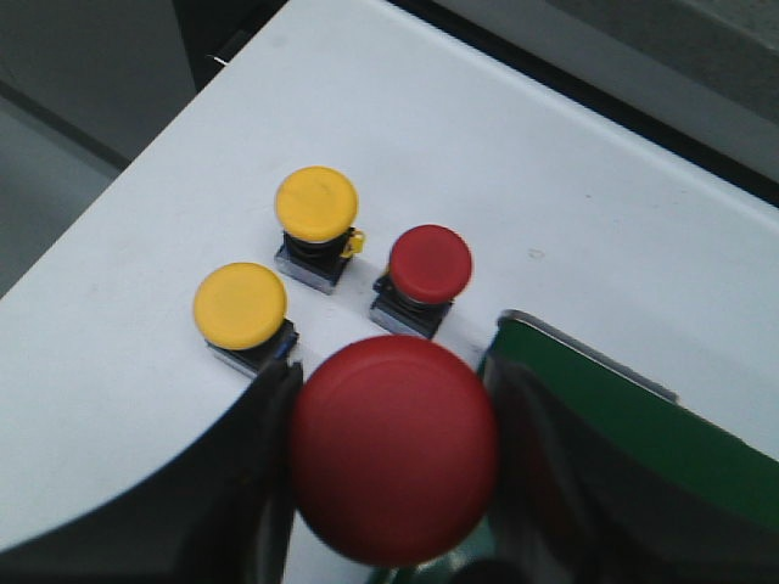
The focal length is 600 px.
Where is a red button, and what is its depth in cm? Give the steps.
Position in the image: (392, 448)
Edges: (290, 455), (495, 447)
Size in the image = sqrt((495 - 290)^2 + (455 - 447)^2) = 205 px
Real size: about 3.5 cm
Depth = focal length * real size / size in the image = 600 * 3.5 / 205 = 10.2 cm
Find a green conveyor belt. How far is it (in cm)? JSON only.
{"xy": [633, 426], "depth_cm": 25.1}
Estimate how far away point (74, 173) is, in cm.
118.3
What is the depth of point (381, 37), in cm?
41.2
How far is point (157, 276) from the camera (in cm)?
32.8
